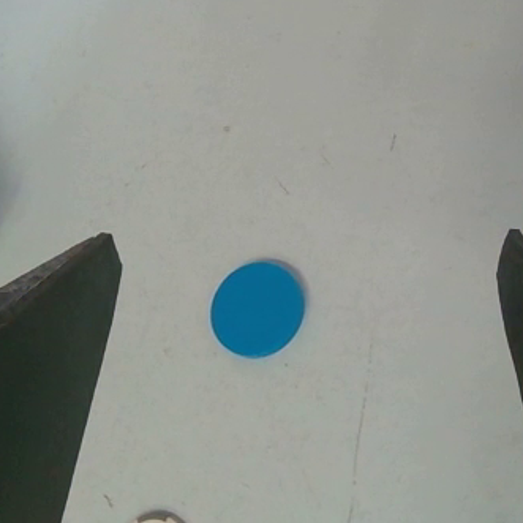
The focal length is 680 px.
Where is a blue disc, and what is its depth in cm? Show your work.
Location: (258, 310)
Edge pixels: (257, 263), (257, 356)
Size in pixels = 356 - 263 = 93 px
Real size ≈ 4.9 cm
Distance = focal length × real size / size in pixels = 680 × 4.9 / 93 = 35.8 cm
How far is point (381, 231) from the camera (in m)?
0.357
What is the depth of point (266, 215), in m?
0.381
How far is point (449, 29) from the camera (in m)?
0.405
